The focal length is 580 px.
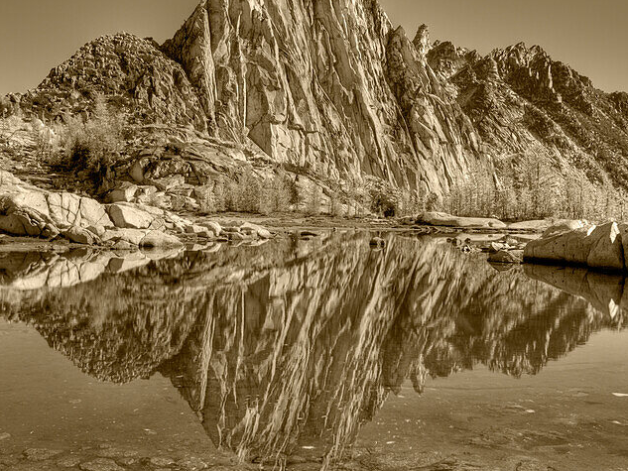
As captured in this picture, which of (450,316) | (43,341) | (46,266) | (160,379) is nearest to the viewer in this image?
(160,379)

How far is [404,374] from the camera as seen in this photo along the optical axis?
9.84 metres

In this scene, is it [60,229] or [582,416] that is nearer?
[582,416]

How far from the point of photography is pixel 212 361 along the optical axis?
10536 millimetres

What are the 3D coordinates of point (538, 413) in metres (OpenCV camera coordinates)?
(3.02, 2.40, 7.92)

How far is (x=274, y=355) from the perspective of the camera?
1098 cm

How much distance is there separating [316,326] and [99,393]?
6.00 m

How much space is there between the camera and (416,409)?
26.6ft

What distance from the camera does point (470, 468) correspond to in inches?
243

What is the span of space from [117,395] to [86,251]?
3058 cm

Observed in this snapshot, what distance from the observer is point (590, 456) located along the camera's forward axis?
646 centimetres

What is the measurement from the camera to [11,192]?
43100 millimetres

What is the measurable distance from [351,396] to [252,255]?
93.9 feet

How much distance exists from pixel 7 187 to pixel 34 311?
118 feet

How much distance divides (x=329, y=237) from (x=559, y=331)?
5029 centimetres

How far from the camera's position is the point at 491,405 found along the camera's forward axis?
8.30 meters

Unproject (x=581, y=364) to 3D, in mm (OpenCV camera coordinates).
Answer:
(4837, 2323, 10555)

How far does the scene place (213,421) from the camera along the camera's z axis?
763 cm

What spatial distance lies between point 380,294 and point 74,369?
38.9 feet

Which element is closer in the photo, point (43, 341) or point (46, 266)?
point (43, 341)

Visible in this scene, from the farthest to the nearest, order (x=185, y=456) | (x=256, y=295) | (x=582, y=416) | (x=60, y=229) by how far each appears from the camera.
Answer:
(x=60, y=229)
(x=256, y=295)
(x=582, y=416)
(x=185, y=456)

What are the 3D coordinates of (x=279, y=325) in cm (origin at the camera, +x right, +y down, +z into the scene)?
(-82, 214, 1399)

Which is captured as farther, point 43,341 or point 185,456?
point 43,341
